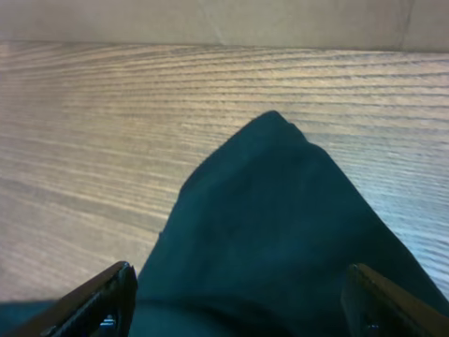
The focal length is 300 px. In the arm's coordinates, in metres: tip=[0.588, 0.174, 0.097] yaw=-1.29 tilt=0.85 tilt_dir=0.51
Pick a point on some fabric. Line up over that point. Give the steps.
Fabric: at (273, 224)
Where the gripper would land: (280, 286)
Offset right in the image ≈ -0.003 m
Offset up in the image ≈ 0.038 m
Image right, in the arm's axes = (cos(yaw), sin(yaw)) = (cos(-1.29), sin(-1.29)) = (0.277, -0.961)
Image up, in the arm's axes = (-sin(yaw), cos(yaw)) = (0.961, 0.277)
Move = offset right × image right + offset up × image up = -0.003 × (0.277, -0.961) + 0.038 × (0.961, 0.277) = (0.036, 0.013) m
New position = tip + move = (0.588, 0.174) + (0.036, 0.013) = (0.624, 0.187) m
Distance to move = √(0.036² + 0.013²) = 0.038 m
Lined up before moving (within 0.02 m)? 0.038 ≥ 0.02, so no
